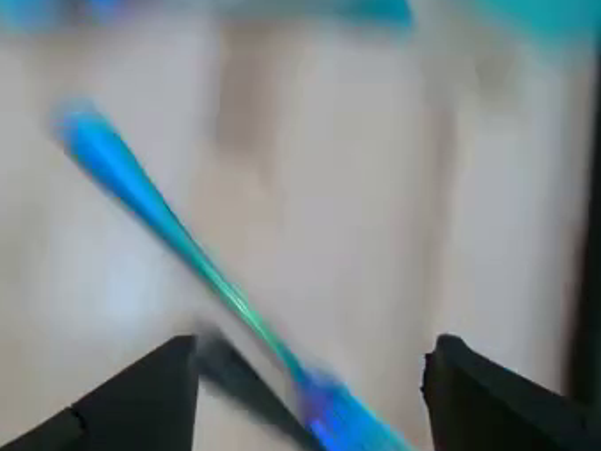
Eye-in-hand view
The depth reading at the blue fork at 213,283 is 23 cm.
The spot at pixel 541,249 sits 32 cm from the camera.
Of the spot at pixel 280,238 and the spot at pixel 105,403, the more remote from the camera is the spot at pixel 280,238.
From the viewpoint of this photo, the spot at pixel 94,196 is 21 cm away.
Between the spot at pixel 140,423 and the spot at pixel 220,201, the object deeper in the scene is the spot at pixel 220,201.
